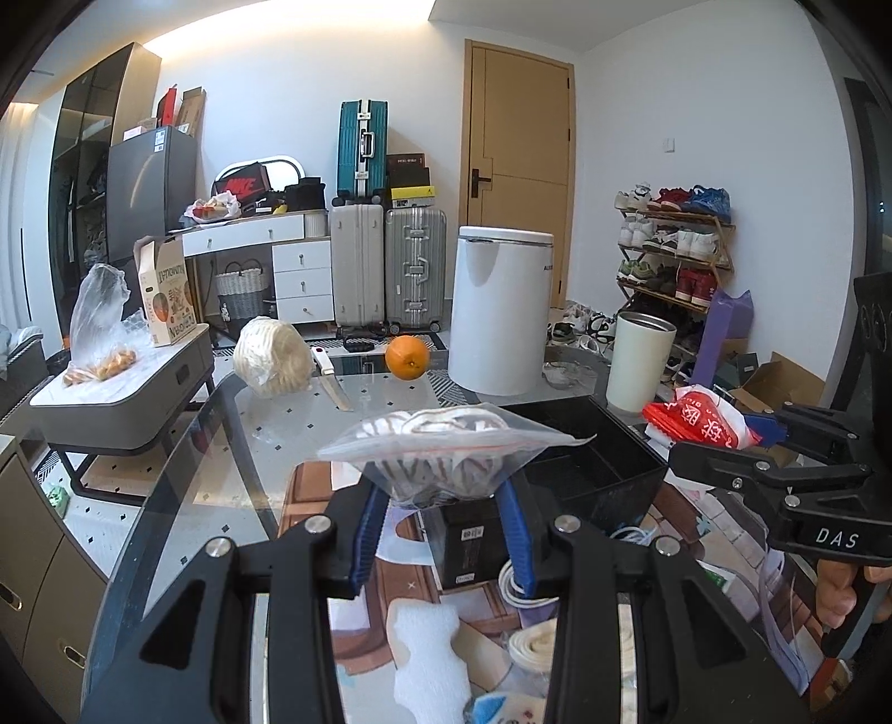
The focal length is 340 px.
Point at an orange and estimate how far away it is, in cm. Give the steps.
Location: (407, 355)
Endpoints: (407, 335), (407, 380)
Apparent size = 380 - 335 = 45 px
Physical size: about 6.4 cm
Depth = focal length * physical size / apparent size = 340 * 6.4 / 45 = 48.4 cm
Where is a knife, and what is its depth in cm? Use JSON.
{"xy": [326, 368], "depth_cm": 50.9}
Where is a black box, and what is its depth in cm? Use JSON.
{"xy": [466, 539], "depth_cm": 17.8}
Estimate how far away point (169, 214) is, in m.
1.374
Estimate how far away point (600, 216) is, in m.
2.115
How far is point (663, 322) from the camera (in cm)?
40.1
